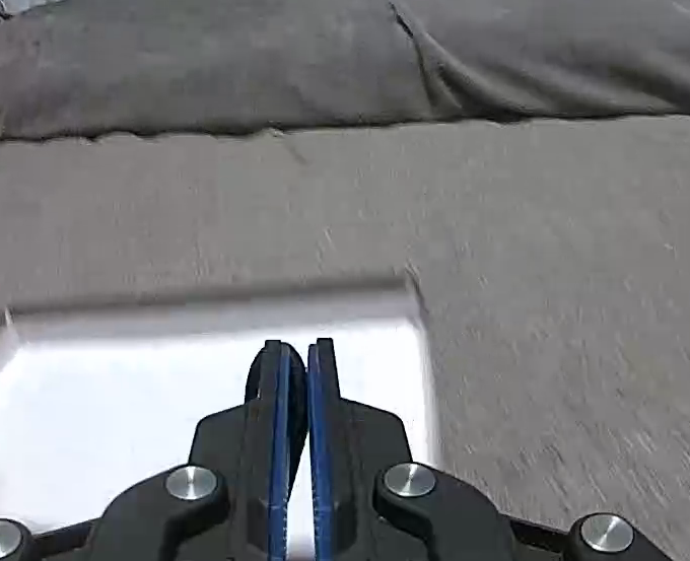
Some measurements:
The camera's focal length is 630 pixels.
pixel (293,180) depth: 607 millimeters
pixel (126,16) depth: 1071 millimeters
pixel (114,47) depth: 883 millimeters
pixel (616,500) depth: 245 millimeters
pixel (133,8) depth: 1122 millimeters
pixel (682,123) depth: 593 millimeters
